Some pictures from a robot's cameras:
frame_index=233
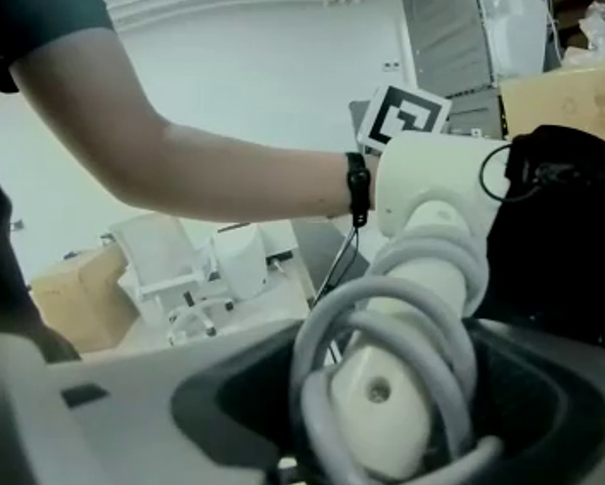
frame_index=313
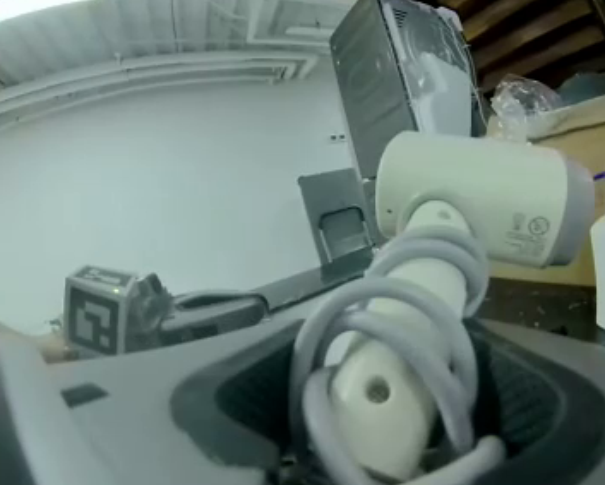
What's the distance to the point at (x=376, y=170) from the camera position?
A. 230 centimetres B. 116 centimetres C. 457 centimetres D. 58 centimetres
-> B.
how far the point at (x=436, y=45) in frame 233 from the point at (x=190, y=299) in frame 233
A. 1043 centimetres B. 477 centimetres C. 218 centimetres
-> C.
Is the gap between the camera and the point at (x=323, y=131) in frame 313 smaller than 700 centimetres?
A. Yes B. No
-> A.
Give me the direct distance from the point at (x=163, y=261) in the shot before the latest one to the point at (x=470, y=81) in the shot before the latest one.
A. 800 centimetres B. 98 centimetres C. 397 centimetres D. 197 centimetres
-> D.
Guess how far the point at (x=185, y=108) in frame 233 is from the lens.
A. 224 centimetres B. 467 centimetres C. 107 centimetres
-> A.
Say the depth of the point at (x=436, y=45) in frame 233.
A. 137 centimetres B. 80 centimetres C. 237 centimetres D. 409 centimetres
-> B.
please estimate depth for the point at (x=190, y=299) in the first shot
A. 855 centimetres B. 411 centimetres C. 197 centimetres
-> C.
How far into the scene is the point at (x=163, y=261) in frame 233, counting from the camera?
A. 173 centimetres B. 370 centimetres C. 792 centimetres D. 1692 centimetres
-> A.
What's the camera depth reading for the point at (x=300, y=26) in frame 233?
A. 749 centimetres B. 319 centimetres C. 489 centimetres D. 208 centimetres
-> D.
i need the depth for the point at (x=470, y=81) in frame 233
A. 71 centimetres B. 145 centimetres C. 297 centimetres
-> A.
